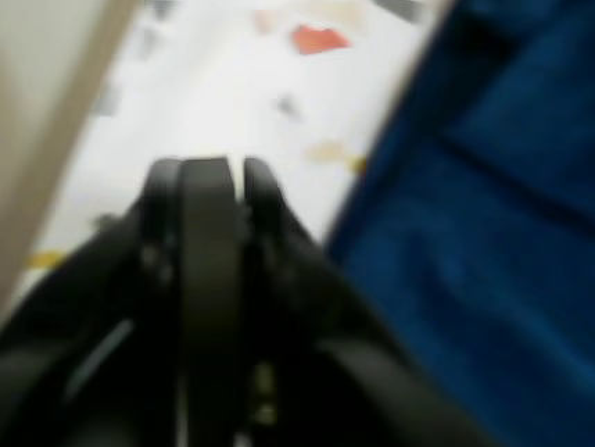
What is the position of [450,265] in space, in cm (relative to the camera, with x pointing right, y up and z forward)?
(3.8, -1.1, 19.6)

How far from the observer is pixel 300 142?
0.674ft

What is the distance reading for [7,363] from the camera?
2.98 inches

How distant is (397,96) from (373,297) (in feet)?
0.181

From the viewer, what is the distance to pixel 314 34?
0.208 meters

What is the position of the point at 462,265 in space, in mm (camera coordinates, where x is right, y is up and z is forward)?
(41, -11, 197)

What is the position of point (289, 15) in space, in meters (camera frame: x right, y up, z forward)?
(-0.003, 0.056, 0.208)

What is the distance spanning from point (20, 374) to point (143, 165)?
0.416ft

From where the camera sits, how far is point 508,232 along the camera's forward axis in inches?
7.82

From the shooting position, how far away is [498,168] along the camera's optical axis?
0.194 m

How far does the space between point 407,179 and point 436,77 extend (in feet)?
0.099

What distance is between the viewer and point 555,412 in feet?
0.633

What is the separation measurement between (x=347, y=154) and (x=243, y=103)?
3.1 cm

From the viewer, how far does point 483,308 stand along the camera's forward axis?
19.5 cm

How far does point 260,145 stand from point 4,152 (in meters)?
0.074

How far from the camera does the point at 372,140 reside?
20.7 centimetres

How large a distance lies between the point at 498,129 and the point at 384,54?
0.131 ft

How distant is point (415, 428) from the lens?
0.070 meters
